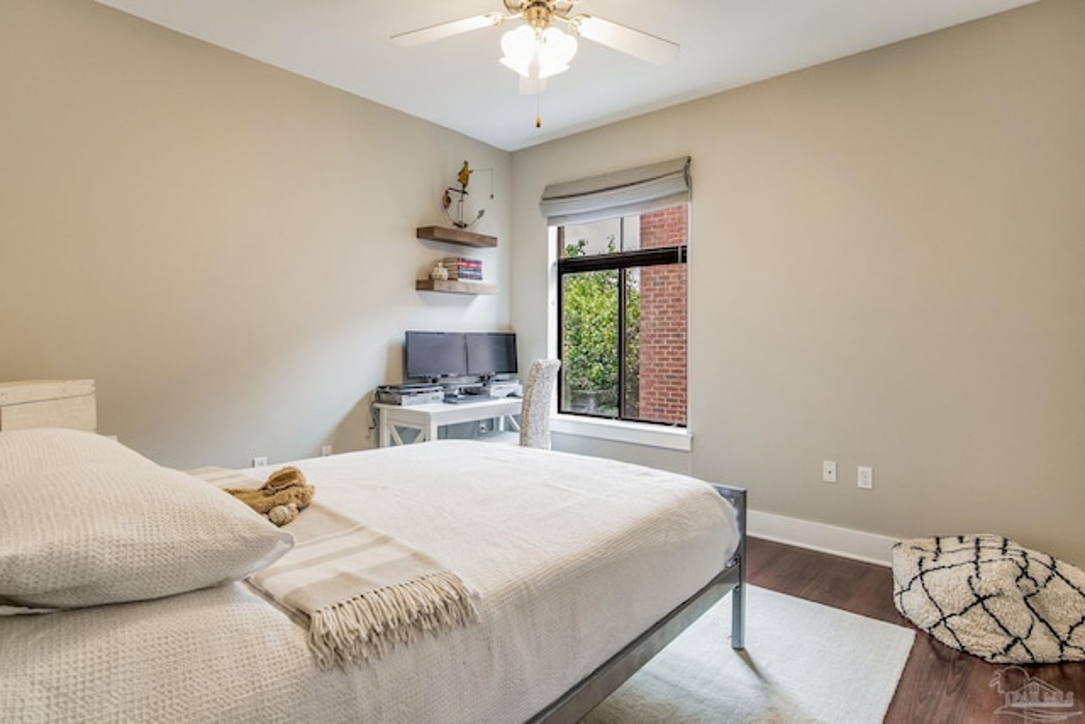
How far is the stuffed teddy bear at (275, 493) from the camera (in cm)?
151.0
